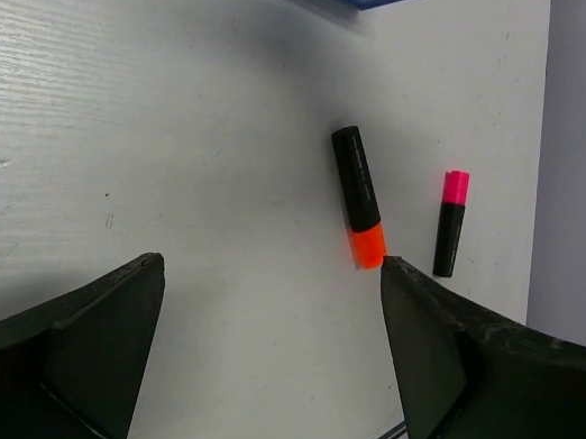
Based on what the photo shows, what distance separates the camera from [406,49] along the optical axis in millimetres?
365

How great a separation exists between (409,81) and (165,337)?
0.283 m

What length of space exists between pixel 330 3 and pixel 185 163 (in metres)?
0.156

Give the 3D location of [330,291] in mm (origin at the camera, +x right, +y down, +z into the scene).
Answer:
(27, 52, 320)

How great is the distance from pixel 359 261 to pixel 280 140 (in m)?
0.123

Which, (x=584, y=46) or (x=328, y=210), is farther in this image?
(x=584, y=46)

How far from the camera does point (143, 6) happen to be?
0.200 meters

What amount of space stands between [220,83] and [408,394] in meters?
0.181

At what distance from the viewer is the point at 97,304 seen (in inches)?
3.91

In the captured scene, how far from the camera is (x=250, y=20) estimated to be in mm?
245

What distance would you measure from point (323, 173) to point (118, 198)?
0.146 meters

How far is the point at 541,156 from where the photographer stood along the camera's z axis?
0.689 metres

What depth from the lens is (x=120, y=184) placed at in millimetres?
200

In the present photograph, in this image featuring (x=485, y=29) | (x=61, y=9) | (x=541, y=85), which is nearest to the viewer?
(x=61, y=9)

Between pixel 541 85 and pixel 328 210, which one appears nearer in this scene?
pixel 328 210

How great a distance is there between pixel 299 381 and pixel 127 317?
0.212 metres

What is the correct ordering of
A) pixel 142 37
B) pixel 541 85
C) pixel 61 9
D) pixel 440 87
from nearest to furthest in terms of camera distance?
pixel 61 9 → pixel 142 37 → pixel 440 87 → pixel 541 85

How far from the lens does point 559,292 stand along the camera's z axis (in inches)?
26.91

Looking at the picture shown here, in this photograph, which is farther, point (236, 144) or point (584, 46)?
point (584, 46)

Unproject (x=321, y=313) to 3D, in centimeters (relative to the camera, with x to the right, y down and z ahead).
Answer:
(2.0, 6.7, 31.6)

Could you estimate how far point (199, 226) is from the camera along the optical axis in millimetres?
233

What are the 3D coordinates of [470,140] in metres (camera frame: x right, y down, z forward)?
(0.191, -0.085, 0.474)

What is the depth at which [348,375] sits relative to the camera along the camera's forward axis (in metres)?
0.347
